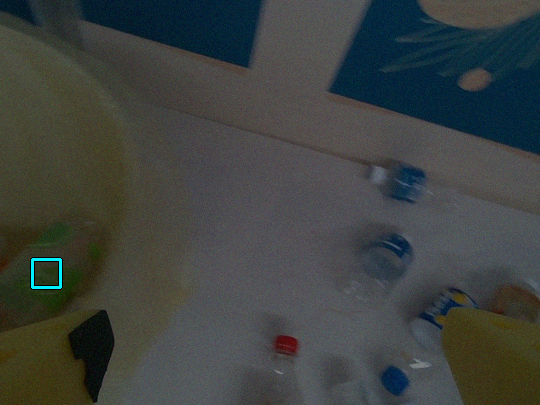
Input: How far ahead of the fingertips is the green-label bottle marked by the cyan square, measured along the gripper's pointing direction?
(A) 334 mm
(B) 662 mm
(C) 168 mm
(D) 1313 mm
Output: (C) 168 mm
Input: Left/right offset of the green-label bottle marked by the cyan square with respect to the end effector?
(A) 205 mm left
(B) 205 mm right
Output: (A) 205 mm left
